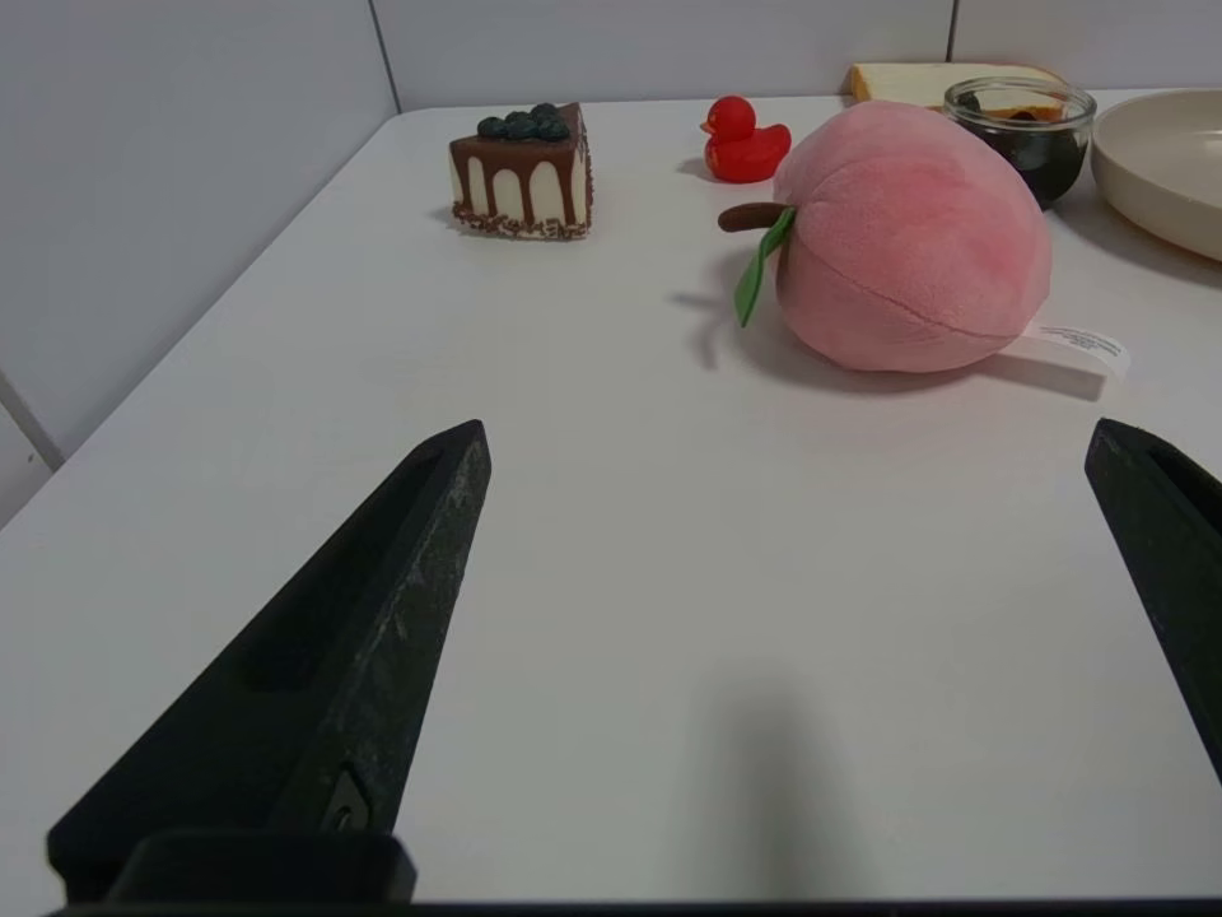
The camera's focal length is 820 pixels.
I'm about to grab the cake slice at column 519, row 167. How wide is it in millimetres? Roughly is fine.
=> 71
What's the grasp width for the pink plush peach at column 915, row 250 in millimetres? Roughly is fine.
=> 96
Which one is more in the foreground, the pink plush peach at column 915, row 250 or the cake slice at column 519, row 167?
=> pink plush peach
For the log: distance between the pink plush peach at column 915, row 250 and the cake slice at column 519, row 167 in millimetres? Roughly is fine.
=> 222
